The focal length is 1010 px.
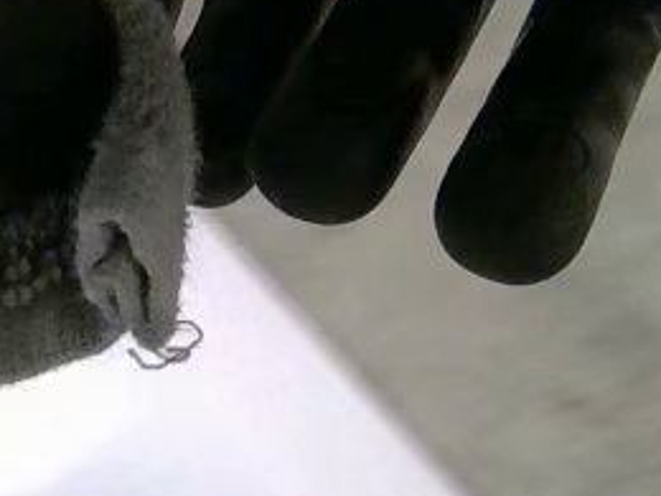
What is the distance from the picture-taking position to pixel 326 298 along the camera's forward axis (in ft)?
2.40

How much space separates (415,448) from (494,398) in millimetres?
69

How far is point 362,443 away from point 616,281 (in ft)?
0.65

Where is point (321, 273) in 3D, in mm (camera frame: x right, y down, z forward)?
(-8, 19, 729)

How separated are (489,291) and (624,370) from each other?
0.10 meters

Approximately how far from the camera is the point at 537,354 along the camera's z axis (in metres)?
0.68

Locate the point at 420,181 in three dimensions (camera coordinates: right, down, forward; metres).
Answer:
(0.059, -0.044, 0.689)

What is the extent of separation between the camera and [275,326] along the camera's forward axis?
719mm

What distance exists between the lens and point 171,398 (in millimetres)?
627

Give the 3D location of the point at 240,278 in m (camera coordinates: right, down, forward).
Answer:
(-0.067, 0.022, 0.730)

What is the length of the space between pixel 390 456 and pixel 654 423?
0.17m

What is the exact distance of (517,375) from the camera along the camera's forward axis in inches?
27.10

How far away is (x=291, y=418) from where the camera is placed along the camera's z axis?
0.67m

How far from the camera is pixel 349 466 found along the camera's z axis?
2.222 ft

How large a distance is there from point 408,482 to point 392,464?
0.02 metres

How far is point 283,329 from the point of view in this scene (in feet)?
2.36

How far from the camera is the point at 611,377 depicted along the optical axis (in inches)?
26.16
